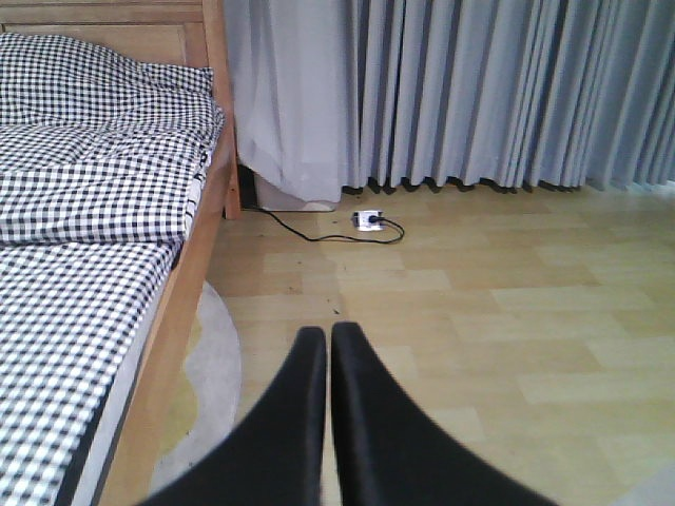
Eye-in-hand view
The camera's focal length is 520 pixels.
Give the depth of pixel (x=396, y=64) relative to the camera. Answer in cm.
194.5 centimeters
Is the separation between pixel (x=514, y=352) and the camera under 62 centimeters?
no
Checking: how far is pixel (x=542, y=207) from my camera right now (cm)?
214.1 centimeters
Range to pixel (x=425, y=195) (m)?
2.223 meters
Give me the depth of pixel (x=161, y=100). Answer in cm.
154.8 centimeters
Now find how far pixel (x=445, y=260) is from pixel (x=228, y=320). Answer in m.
0.781 meters
